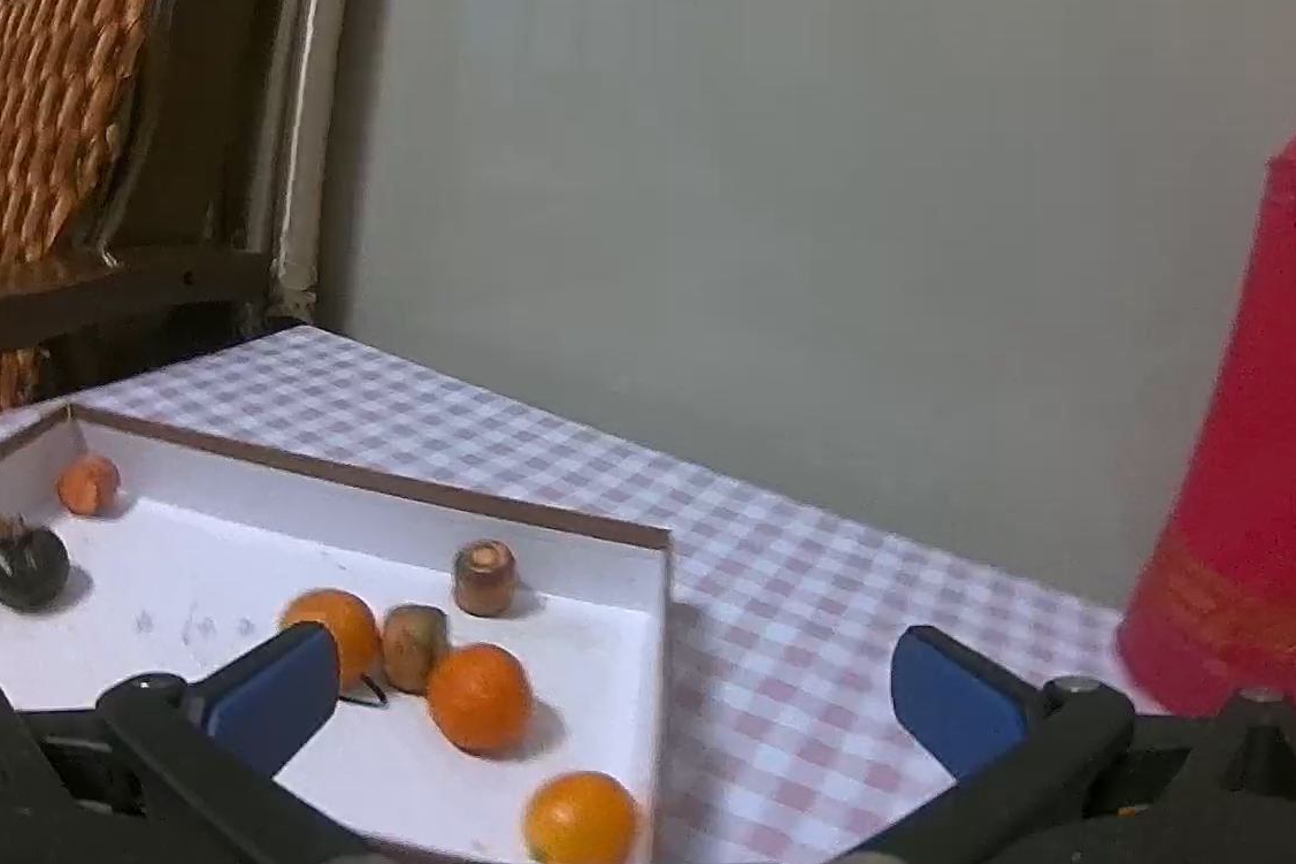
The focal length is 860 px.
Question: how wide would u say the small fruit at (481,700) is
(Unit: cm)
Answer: 3.8 cm.

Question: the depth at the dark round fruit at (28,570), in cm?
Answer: 30.0 cm.

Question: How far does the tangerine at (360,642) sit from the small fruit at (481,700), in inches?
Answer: 2.0 in.

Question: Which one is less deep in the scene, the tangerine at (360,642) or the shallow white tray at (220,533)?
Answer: The tangerine.

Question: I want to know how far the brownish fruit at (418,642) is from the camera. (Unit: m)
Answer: 0.314 m.

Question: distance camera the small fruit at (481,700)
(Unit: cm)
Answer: 29.0 cm.

